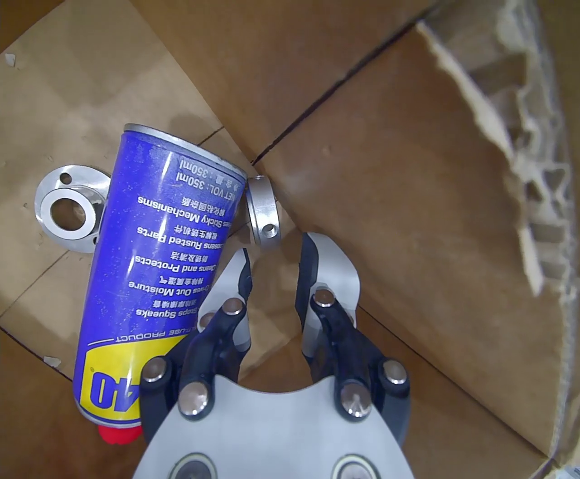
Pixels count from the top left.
**Work out how far the silver metal flange at (67, 208) is from the spot at pixel (76, 20). In cm, please.**
11.6 centimetres

**How far does the camera sit from the silver metal flange at (67, 208)? In cm, please.**
13.2 centimetres

**How far from the camera would you say the spot at pixel (70, 419) is? In cm, please.**
14.8 centimetres

